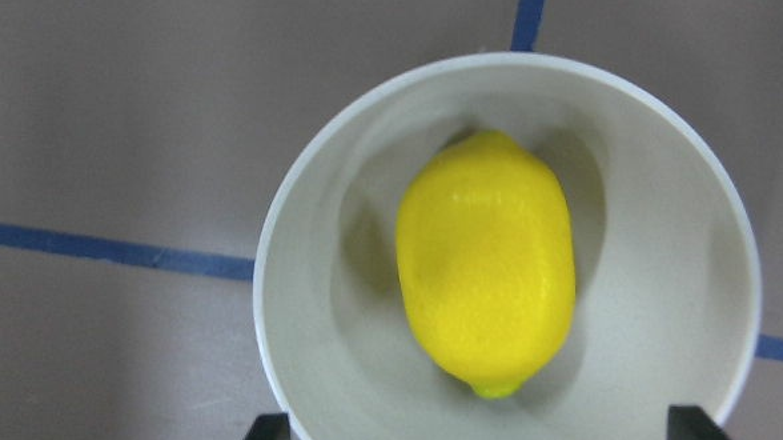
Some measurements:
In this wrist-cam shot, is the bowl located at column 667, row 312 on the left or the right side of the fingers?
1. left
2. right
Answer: 2
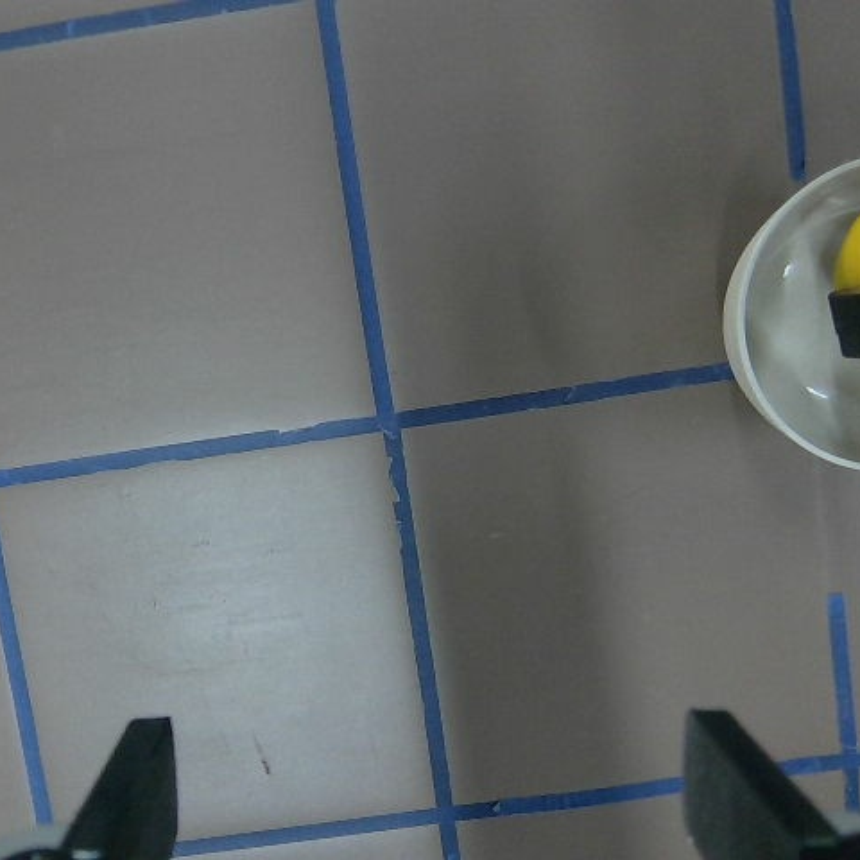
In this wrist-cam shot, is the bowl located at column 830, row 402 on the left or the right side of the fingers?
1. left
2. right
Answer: 2
